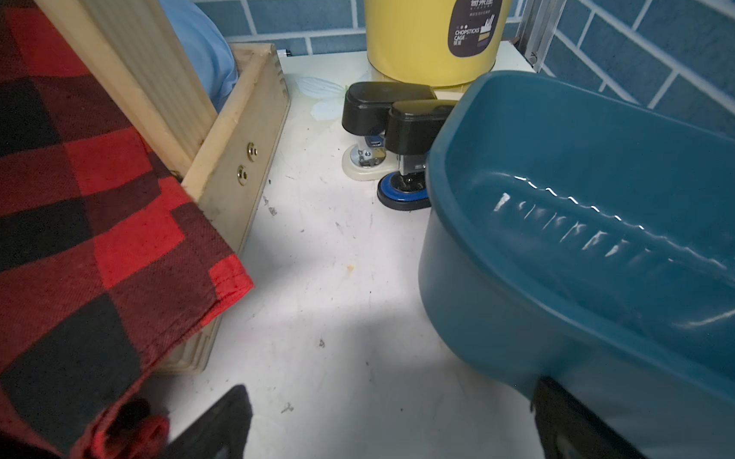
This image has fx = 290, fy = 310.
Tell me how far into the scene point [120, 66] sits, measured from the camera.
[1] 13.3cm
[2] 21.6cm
1
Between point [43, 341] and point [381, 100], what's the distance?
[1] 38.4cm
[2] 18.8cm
2
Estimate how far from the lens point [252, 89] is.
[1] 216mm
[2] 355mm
1
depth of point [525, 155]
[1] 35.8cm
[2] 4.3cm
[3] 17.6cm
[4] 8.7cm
3
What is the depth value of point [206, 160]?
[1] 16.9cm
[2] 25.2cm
1
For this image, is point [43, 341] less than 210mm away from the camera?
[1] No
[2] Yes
2
